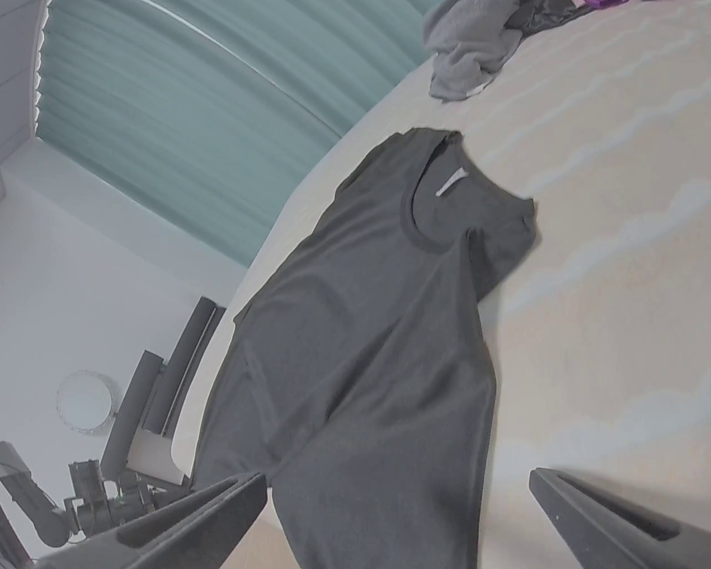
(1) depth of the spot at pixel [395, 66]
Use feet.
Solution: 5 ft.
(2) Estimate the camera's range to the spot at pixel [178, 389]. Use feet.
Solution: I'd say 7 ft.
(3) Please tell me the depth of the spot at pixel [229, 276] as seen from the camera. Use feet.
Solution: It's 9 ft away.
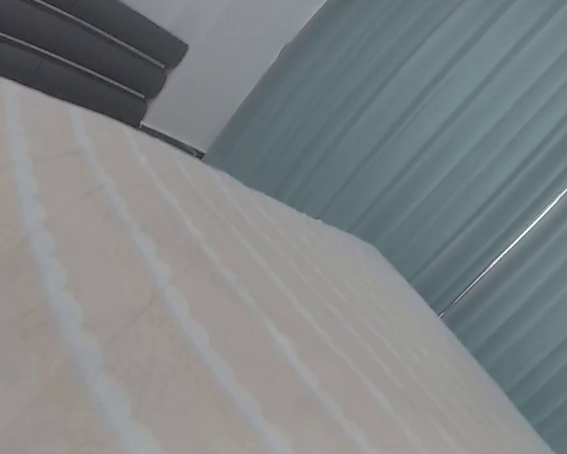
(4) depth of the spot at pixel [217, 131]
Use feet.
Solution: 7 ft.
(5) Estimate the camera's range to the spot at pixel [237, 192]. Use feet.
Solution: I'd say 2 ft.
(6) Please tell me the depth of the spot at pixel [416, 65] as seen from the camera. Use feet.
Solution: It's 5 ft away.
